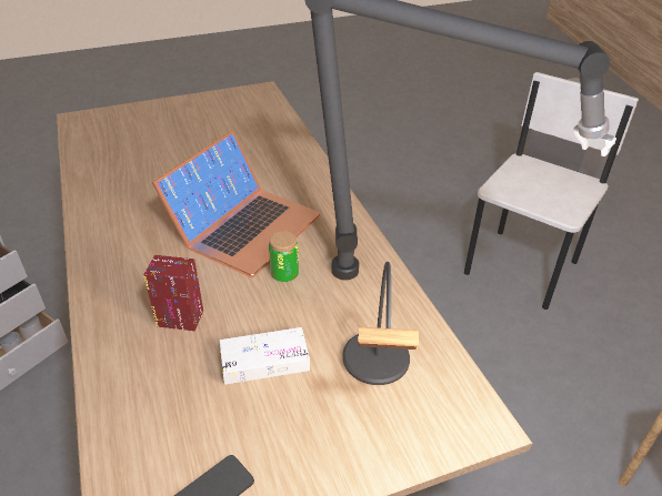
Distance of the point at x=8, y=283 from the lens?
230 cm
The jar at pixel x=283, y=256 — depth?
149 cm
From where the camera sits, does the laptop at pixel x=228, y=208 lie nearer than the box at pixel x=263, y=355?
No
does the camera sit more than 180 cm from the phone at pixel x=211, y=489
No
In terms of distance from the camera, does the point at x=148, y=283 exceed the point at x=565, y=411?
No
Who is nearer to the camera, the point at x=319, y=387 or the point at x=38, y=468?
The point at x=319, y=387
